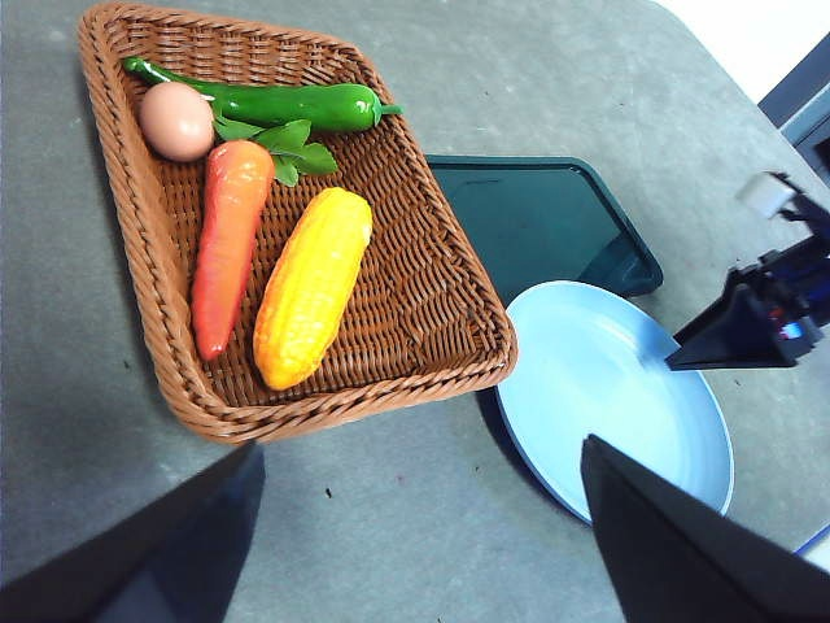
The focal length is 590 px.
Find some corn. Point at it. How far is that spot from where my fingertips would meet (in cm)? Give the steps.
Where the fingertips would meet: at (429, 453), depth ≈ 12.3 cm
Corn: at (311, 287), depth ≈ 32.0 cm
Ahead = object depth - fingertip depth = 32.0 - 12.3 = 19.7 cm
Right of the fingertips ≈ -6.2 cm
Down from the fingertips ≈ -4.3 cm
Straight-line distance = √(ahead² + right² + down²) = √(19.7² + (-6.2)² + (-4.3)²) = 21.1 cm
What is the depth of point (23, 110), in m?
0.372
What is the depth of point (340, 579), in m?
0.298
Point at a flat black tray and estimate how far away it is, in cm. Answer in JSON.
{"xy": [532, 221], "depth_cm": 53.3}
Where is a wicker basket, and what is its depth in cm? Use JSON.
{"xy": [341, 401], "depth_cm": 27.7}
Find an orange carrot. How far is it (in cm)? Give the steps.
Position in the image: (232, 240)
Opposite edges: (199, 247), (253, 253)
Apparent size = √((253 - 199)² + (253 - 247)²) = 54 px
Real size ≈ 2.9 cm
Distance from the camera = focal length · real size / apparent size = 590 · 2.9 / 54 = 31.7 cm
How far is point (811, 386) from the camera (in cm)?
58.7
